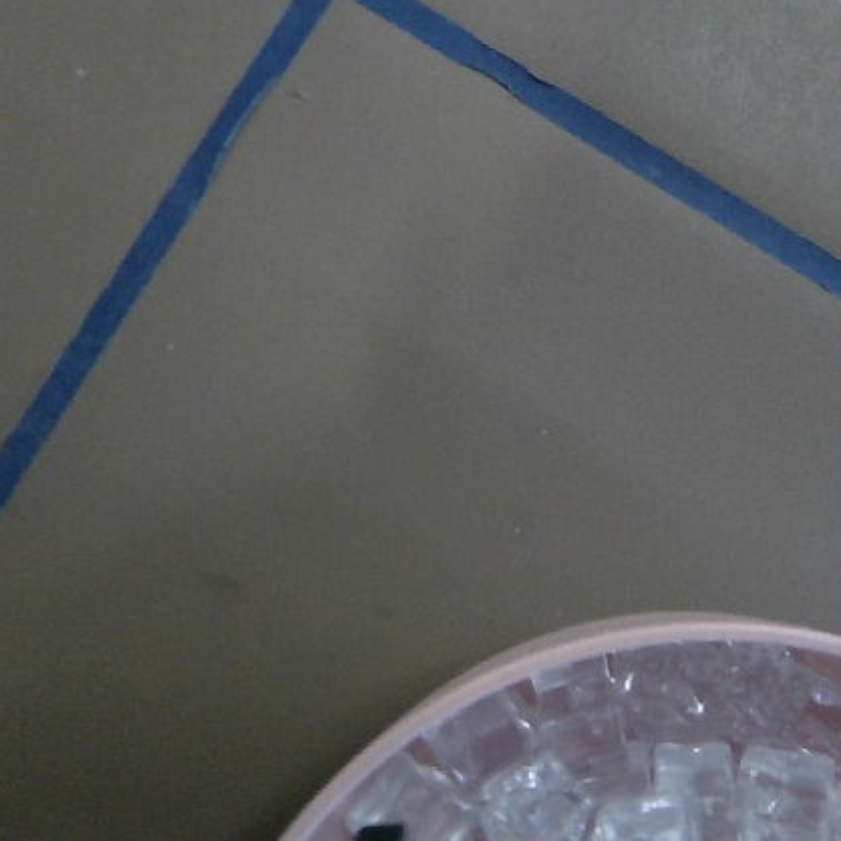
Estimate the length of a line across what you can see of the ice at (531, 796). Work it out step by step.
Physical size ≈ 2.5 cm
Edge pixels: (483, 796), (588, 796)
Apparent size = 588 − 483 = 105 px
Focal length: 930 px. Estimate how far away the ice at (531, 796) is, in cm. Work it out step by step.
Distance from the camera = focal length × physical size / apparent size = 930 × 2.5 / 105 = 22.1 cm
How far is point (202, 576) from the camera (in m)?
0.273
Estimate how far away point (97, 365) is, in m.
0.273
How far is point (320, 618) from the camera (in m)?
0.274
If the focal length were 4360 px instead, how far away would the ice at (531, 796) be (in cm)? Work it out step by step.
Distance from the camera = focal length × physical size / apparent size = 4360 × 2.5 / 105 = 103.8 cm
